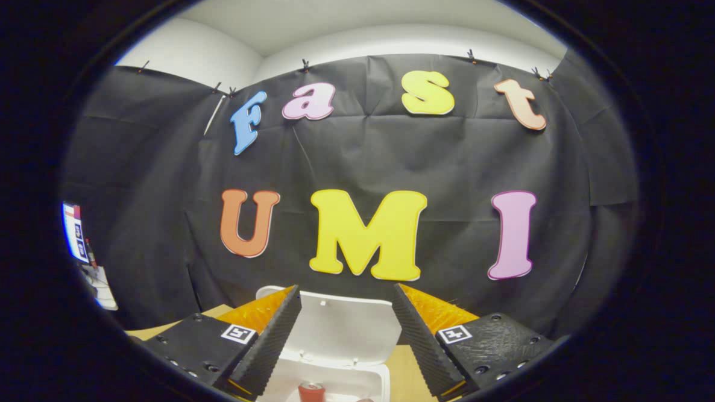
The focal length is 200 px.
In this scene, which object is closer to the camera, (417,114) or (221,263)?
(417,114)

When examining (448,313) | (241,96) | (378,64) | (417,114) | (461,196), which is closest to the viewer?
(448,313)

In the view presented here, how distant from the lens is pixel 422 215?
1.713 feet

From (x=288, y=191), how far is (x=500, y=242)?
712mm

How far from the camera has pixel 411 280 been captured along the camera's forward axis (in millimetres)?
502

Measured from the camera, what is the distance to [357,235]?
0.558m

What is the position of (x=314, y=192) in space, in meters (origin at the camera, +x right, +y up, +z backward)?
(-0.137, 0.031, -0.609)

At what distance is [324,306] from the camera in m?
0.196

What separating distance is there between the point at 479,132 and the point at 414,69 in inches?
15.78

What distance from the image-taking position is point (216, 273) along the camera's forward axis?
65.2cm

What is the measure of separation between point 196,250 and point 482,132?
135.4 centimetres

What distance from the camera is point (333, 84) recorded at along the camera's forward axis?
0.674m

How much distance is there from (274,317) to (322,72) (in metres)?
0.999

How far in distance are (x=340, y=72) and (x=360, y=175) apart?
1.920 feet

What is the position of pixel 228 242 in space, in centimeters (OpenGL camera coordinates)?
(-54.6, -19.9, -66.0)

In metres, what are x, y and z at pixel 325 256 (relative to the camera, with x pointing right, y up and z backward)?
(-0.101, -0.199, -0.576)

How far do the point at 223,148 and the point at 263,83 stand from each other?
0.489 metres

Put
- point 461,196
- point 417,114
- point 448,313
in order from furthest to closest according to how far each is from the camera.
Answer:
point 417,114 > point 461,196 > point 448,313

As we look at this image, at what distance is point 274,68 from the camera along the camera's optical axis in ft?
3.213

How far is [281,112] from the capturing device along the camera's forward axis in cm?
71.4

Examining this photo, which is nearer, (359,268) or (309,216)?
(359,268)

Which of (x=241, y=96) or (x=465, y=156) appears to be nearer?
(x=465, y=156)

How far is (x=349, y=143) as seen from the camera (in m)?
0.606
